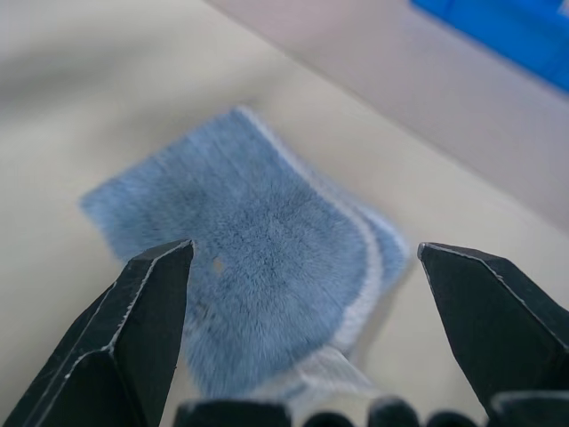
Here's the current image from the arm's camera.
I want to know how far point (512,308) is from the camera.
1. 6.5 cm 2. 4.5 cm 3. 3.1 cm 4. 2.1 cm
1. 6.5 cm

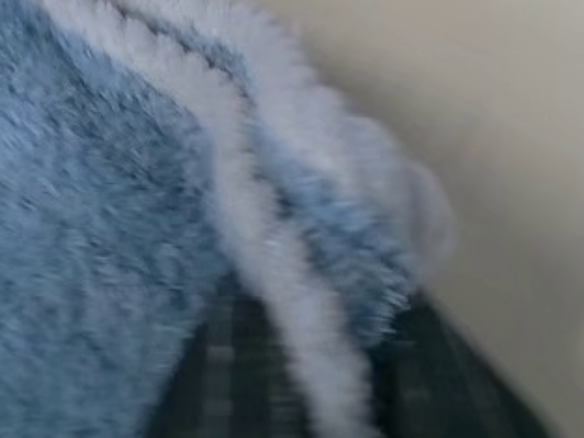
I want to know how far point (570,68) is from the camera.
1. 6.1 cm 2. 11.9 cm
2. 11.9 cm

